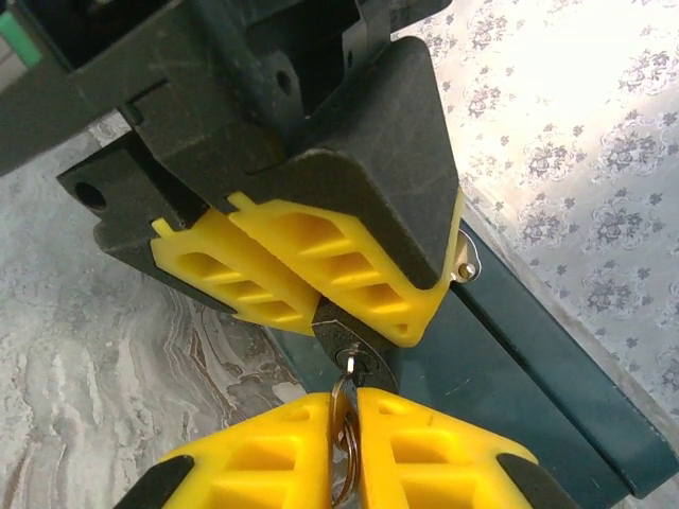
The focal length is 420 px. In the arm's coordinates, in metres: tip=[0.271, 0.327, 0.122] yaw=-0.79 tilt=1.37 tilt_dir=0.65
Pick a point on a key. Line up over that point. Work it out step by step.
Key: pixel (365, 344)
Spot straight below the gripper: (345, 411)
Error right in the picture ~ 0.000 m
Error up in the picture ~ 0.011 m
Picture right, in the arm's axes = (cos(yaw), sin(yaw)) = (cos(-0.79), sin(-0.79)) = (0.704, -0.710)
Picture up, in the arm's axes = (-sin(yaw), cos(yaw)) = (0.710, 0.704)
Move = error right * picture right + error up * picture up = 0.000 * (0.704, -0.710) + 0.011 * (0.710, 0.704) = (0.008, 0.008) m
Goal = tip + move = (0.271, 0.327) + (0.008, 0.008) = (0.279, 0.335) m
Distance to move = sqrt(0.008**2 + 0.008**2) = 0.011 m
Lined up before the move (within 0.02 m)? 0.011 < 0.02, so yes
